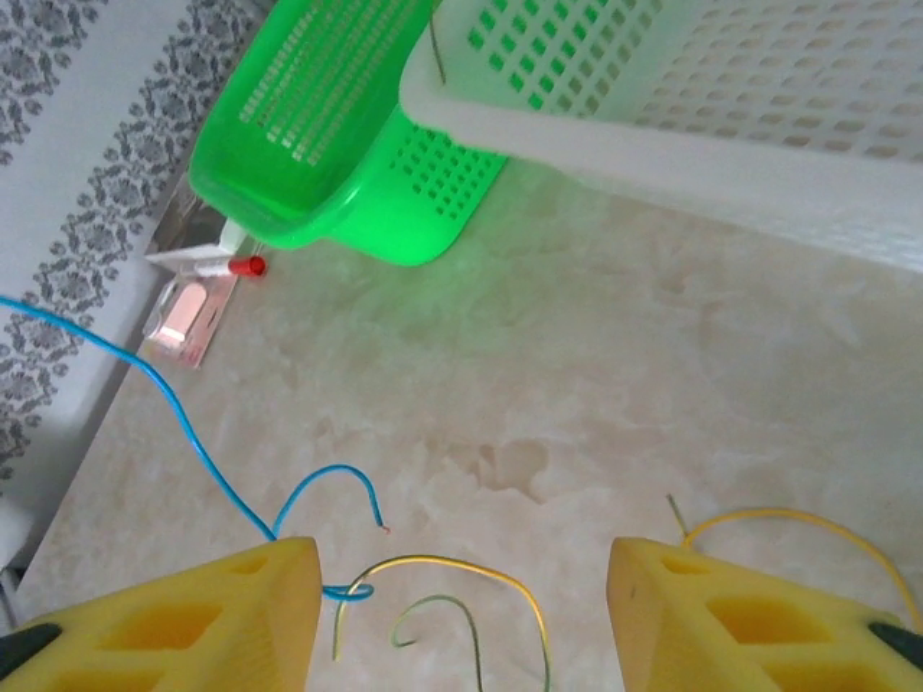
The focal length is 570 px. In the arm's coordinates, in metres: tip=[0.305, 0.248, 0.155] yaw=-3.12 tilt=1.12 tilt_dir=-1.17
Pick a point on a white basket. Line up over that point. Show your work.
White basket: at (760, 114)
Going straight down, the gripper lands at: (719, 625)
Error right in the image ≈ 0.067 m
Error up in the image ≈ 0.199 m
Image right, in the arm's axes = (cos(yaw), sin(yaw)) = (cos(-3.12), sin(-3.12)) = (-1.000, -0.022)
Image up, in the arm's axes = (-sin(yaw), cos(yaw)) = (0.022, -1.000)
Move = error right * image right + error up * image up = 0.067 * (-1.000, -0.022) + 0.199 * (0.022, -1.000) = (-0.063, -0.200) m
New position = tip + move = (0.305, 0.248) + (-0.063, -0.200) = (0.242, 0.048) m
Distance to move = sqrt((-0.063)^2 + (-0.200)^2) = 0.210 m
Lined up to begin with (within 0.02 m)? 0.210 >= 0.02, so no
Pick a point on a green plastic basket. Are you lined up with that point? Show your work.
Green plastic basket: at (309, 154)
Going straight down, the gripper lands at: (719, 625)
Error right in the image ≈ -0.236 m
Error up in the image ≈ 0.367 m
Image right, in the arm's axes = (cos(yaw), sin(yaw)) = (cos(-3.12), sin(-3.12)) = (-1.000, -0.022)
Image up, in the arm's axes = (-sin(yaw), cos(yaw)) = (0.022, -1.000)
Move = error right * image right + error up * image up = -0.236 * (-1.000, -0.022) + 0.367 * (0.022, -1.000) = (0.244, -0.362) m
New position = tip + move = (0.305, 0.248) + (0.244, -0.362) = (0.549, -0.114) m
Distance to move = sqrt(0.244^2 + (-0.362)^2) = 0.437 m
Lined up (within 0.02 m)? 0.437 >= 0.02, so no
